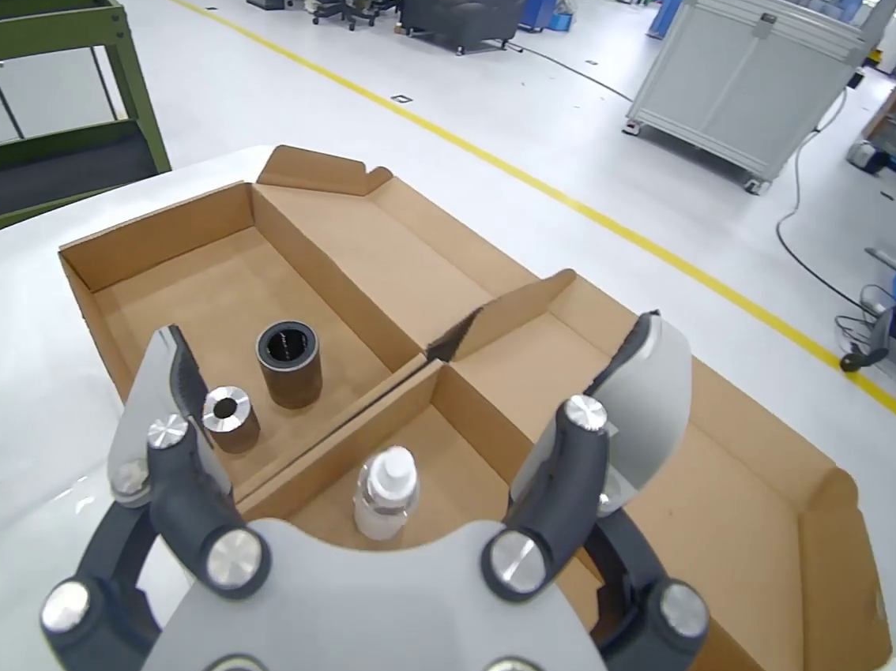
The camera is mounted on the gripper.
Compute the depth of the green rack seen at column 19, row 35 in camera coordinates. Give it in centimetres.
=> 52.2 cm
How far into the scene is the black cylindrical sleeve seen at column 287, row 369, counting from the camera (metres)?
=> 0.304 m
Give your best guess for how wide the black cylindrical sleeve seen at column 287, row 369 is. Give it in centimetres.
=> 4.7 cm
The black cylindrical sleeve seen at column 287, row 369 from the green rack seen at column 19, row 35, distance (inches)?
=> 27.6 in
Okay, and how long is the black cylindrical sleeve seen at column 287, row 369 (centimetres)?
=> 8.1 cm
